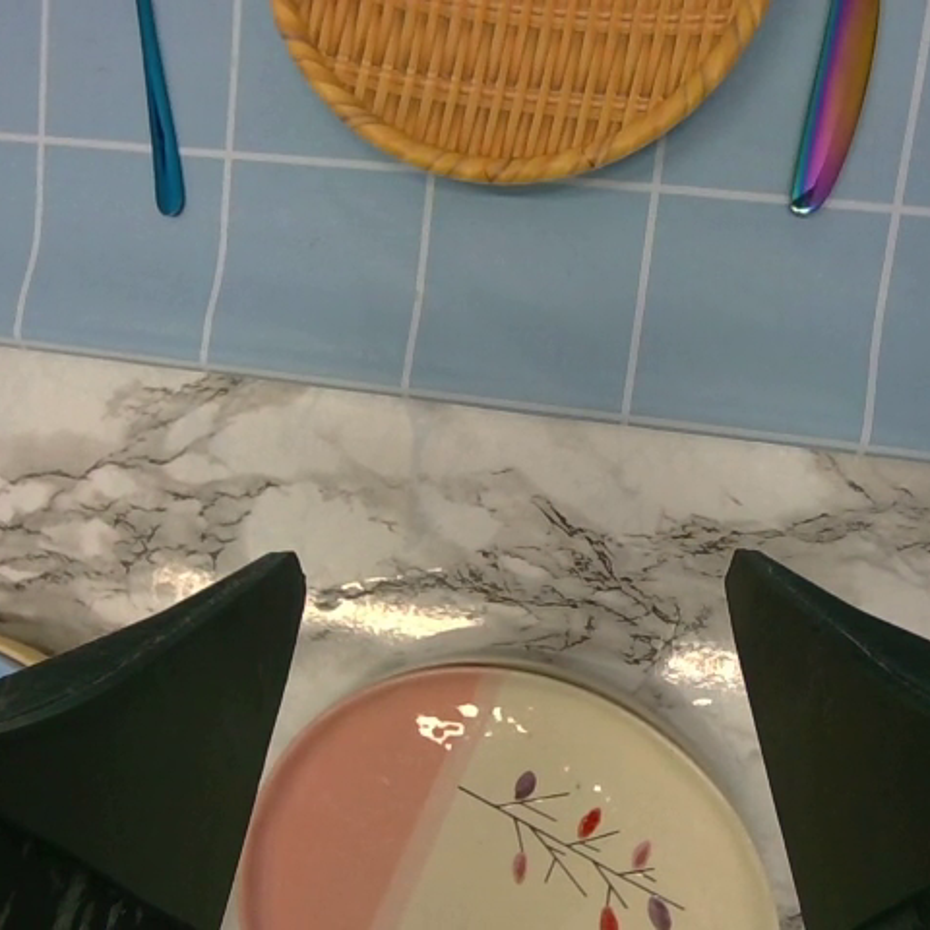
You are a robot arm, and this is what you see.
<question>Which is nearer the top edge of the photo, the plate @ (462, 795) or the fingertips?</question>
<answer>The fingertips are nearer the top of the photo than the plate @ (462, 795).</answer>
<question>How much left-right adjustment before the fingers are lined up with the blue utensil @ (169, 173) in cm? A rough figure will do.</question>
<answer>To line the gripper up with the blue utensil @ (169, 173), it needs to move 14 cm to the left.</answer>
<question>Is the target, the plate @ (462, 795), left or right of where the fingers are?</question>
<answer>Compared with the jaws, the plate @ (462, 795) is off to the left.</answer>
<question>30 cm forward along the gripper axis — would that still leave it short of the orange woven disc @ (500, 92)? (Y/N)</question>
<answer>N</answer>
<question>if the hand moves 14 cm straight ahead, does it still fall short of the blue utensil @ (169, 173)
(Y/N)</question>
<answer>Y</answer>
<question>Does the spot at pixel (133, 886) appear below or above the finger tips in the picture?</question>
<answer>In the picture, the spot at pixel (133, 886) is below the finger tips.</answer>
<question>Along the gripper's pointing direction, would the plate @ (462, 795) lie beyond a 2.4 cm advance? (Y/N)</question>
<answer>N</answer>
